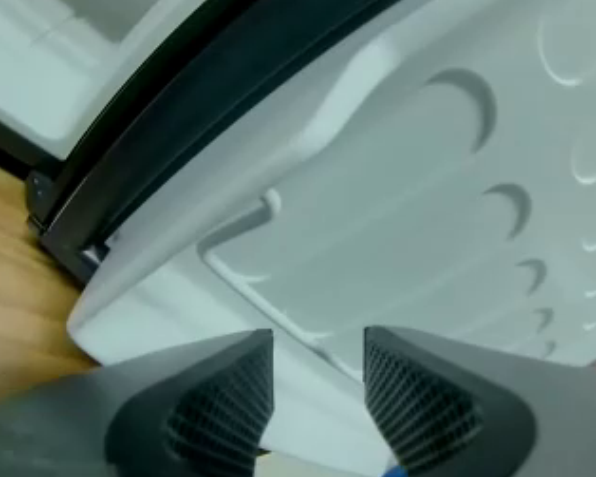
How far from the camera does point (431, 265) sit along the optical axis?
134mm

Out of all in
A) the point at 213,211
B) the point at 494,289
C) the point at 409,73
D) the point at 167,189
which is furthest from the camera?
the point at 494,289

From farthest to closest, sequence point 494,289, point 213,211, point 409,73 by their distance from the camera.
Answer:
1. point 494,289
2. point 409,73
3. point 213,211

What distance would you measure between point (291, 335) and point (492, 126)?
0.148 meters

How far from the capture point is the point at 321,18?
0.077 meters

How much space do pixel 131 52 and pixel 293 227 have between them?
120 millimetres

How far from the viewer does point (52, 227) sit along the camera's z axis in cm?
13.5

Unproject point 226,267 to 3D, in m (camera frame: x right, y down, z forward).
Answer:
(-0.036, 0.015, 0.144)

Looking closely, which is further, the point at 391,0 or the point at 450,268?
the point at 450,268

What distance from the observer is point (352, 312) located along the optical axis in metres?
0.156

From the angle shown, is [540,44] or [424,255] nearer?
[540,44]

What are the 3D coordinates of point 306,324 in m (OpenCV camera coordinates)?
(0.005, 0.049, 0.163)

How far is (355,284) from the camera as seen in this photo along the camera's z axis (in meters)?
0.144

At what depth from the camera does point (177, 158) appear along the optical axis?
4.34 inches

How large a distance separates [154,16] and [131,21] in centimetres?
19.2

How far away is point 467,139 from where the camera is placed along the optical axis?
9.9 centimetres

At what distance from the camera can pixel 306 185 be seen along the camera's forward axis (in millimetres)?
116

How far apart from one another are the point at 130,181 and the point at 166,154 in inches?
0.94

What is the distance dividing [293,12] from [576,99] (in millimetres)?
126

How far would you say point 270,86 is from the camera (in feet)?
0.308

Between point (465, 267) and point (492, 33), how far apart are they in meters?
0.108

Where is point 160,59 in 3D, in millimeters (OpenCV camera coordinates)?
(-57, -69, 95)
